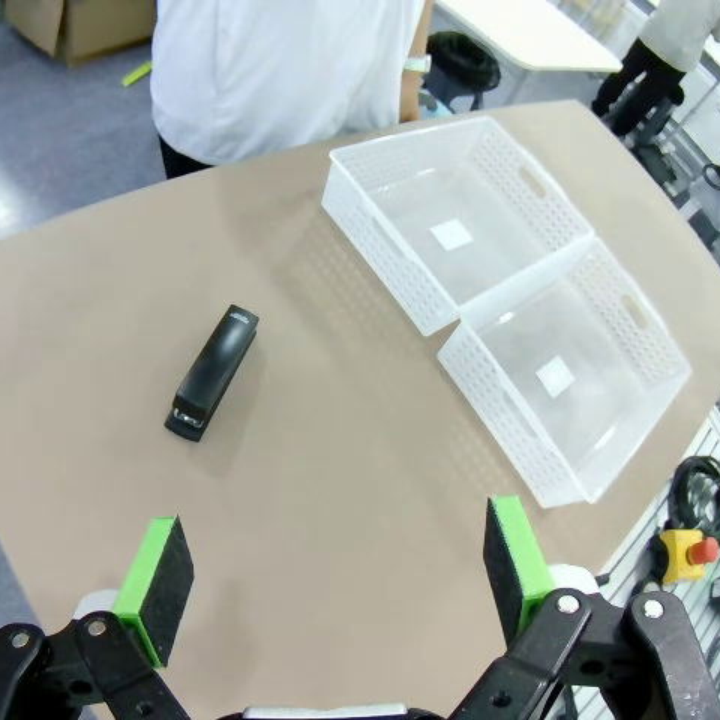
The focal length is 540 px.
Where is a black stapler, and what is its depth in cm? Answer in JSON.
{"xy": [207, 381], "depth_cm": 41.4}
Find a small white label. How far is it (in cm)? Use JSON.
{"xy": [554, 374], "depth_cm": 57.2}
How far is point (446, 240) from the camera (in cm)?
61.7
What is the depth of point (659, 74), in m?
2.089
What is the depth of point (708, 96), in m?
2.580
